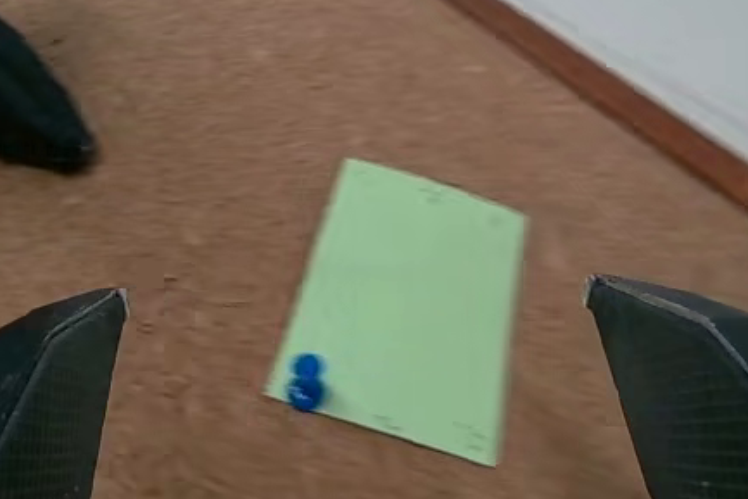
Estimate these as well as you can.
**Camera distance of the note in metres?**
0.164 metres.

**Please report the distance between the lens and the pin. (in metres)**
0.143 metres.

**Not the length, the width: how wide is the note in metres?**
0.051 metres.

